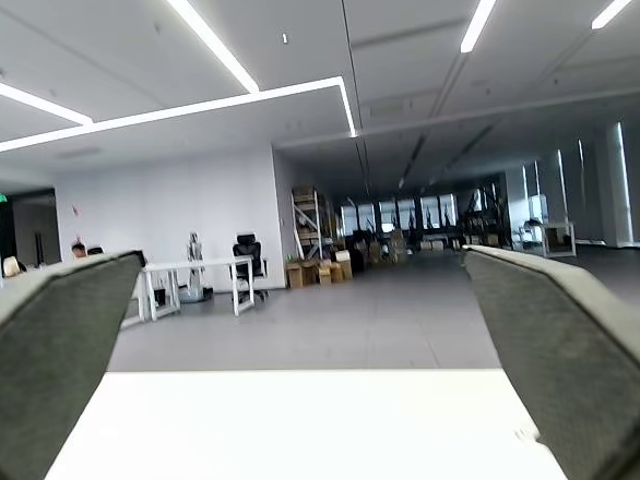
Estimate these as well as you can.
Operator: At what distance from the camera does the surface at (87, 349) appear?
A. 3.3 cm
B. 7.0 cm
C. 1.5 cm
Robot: B
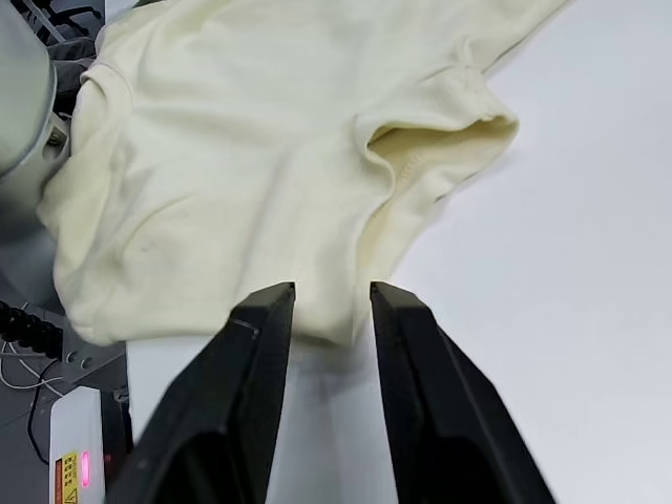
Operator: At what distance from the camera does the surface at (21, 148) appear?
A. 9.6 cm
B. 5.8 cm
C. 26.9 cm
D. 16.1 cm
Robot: D
